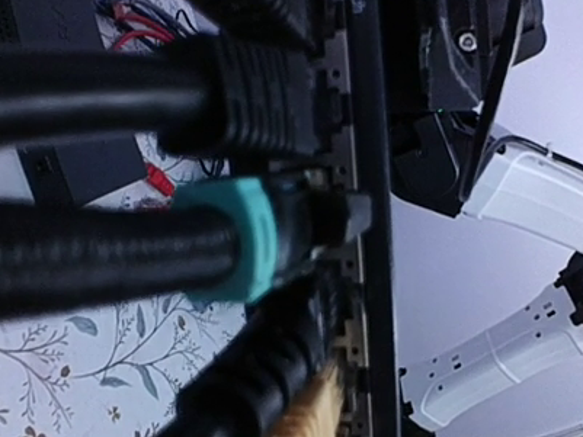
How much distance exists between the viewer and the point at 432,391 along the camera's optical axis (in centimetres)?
44.7

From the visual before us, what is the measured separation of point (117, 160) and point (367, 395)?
274 mm

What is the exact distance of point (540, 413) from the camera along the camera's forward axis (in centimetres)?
68.7

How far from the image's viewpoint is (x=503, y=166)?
29.2cm

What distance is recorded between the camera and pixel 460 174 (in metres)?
0.28

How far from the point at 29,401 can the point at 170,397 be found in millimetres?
136

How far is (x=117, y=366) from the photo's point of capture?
28.9 centimetres

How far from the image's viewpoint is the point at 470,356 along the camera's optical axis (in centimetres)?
44.0

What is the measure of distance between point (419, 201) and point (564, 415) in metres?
0.63

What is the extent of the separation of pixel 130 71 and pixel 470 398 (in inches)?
18.42

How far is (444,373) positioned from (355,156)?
419mm

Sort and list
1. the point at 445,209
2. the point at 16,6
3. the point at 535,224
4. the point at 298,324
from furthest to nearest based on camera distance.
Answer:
the point at 535,224, the point at 445,209, the point at 16,6, the point at 298,324

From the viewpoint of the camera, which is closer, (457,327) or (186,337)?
(186,337)

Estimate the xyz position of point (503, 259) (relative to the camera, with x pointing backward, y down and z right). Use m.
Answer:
(-0.673, 0.058, 0.308)

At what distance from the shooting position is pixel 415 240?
27.39 inches

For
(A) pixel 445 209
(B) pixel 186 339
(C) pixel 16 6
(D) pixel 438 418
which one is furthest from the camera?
(D) pixel 438 418

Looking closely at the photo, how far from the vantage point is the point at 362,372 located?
8.7cm

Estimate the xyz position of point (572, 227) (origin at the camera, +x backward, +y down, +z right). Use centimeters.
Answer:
(-31.9, 0.5, 20.2)

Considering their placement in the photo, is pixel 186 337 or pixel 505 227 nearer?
pixel 186 337

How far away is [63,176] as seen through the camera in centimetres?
25.8

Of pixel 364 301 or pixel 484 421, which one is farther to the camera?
pixel 484 421

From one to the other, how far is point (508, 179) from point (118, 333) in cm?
27.1

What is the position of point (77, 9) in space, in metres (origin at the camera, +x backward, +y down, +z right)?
(-0.307, -0.147, -0.152)
